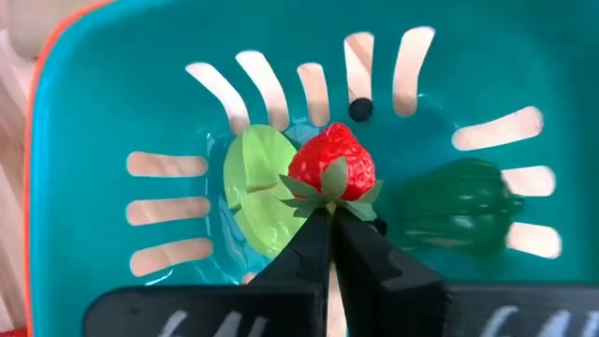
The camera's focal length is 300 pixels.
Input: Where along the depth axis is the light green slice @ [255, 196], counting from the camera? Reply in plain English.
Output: It's 5.8 in away.
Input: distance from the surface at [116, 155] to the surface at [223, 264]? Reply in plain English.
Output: My estimate is 3.6 in.
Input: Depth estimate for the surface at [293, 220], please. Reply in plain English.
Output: About 5.8 in from the camera.
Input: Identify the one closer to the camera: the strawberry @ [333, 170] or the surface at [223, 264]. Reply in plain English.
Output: It's the strawberry @ [333, 170].
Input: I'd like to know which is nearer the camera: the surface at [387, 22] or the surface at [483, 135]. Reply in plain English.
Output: The nearer one is the surface at [387, 22].
